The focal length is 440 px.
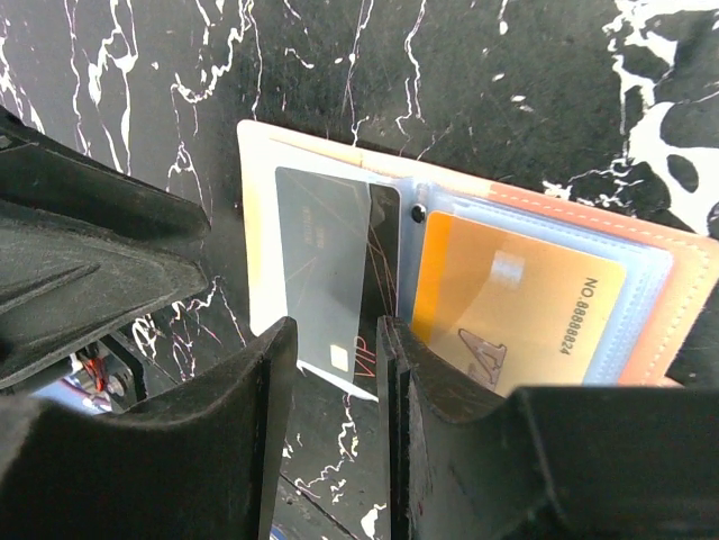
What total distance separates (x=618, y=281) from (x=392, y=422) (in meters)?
0.069

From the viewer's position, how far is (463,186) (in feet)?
0.436

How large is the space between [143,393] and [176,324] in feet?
0.405

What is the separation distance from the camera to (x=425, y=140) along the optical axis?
5.33 inches

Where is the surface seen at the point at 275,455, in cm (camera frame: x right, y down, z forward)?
(-2.1, 4.5, 11.0)

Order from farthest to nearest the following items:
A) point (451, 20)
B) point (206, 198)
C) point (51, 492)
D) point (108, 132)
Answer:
point (108, 132), point (206, 198), point (451, 20), point (51, 492)

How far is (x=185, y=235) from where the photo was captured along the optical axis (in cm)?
19.9

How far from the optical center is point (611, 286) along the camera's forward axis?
0.116m

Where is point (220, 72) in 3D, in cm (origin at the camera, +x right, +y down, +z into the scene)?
(-5.5, -7.9, 17.3)

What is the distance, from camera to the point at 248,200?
18.9 cm

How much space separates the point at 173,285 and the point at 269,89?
79 mm

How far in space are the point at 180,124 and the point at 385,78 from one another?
0.362 ft

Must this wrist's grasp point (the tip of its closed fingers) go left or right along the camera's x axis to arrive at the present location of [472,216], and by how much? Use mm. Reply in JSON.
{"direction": "right", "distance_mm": 41}

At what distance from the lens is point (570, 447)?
0.032 m

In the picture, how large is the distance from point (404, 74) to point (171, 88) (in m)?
0.117

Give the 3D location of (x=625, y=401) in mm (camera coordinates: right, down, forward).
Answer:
(21, 10, 34)

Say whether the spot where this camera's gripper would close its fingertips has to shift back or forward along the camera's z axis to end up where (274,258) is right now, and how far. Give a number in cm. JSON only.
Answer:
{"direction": "forward", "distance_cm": 4.2}

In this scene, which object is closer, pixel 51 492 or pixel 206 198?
pixel 51 492

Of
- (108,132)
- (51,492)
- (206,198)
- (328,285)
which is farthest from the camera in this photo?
(108,132)

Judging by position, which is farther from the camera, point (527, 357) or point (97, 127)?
point (97, 127)

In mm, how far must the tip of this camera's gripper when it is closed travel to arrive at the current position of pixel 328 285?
30

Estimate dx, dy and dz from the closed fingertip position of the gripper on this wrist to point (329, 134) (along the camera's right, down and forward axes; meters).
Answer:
(-0.003, -0.066, 0.005)

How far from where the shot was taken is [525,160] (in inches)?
4.76

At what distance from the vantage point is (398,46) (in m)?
0.129

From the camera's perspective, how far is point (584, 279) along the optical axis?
0.119 meters

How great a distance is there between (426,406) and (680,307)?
0.275 feet

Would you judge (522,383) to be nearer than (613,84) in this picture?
No
